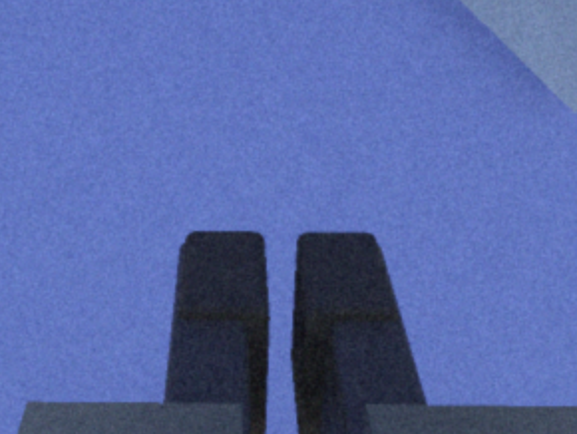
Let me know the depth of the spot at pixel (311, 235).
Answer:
Approx. 0.103 meters.
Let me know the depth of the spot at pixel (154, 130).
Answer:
Approx. 0.213 meters.
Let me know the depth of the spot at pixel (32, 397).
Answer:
Approx. 0.257 meters.
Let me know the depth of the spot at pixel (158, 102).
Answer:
Approx. 0.209 meters.
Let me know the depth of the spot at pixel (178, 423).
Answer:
Approx. 0.070 meters.
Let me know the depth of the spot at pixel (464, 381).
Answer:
Approx. 0.260 meters.
